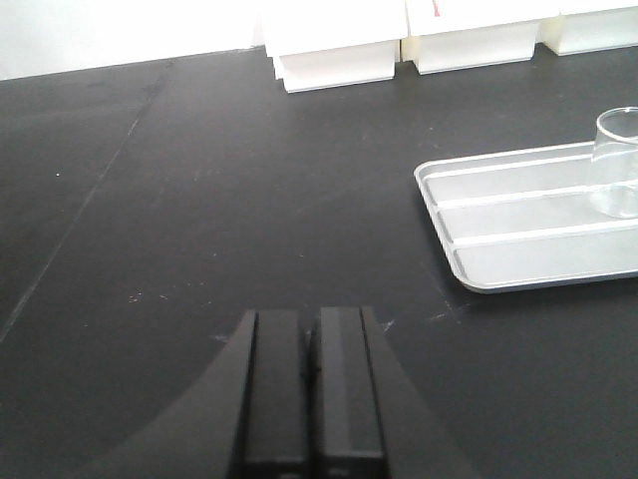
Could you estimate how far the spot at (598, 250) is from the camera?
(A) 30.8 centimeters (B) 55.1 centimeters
(A) 30.8 centimeters
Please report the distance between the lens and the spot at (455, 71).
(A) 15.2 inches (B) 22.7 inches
(B) 22.7 inches
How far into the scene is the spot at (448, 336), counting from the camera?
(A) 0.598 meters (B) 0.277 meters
(B) 0.277 meters
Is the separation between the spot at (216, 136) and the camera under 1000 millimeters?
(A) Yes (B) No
(A) Yes
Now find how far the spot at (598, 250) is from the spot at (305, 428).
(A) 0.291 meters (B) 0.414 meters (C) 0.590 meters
(A) 0.291 meters
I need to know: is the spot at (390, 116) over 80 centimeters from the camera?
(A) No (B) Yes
(A) No
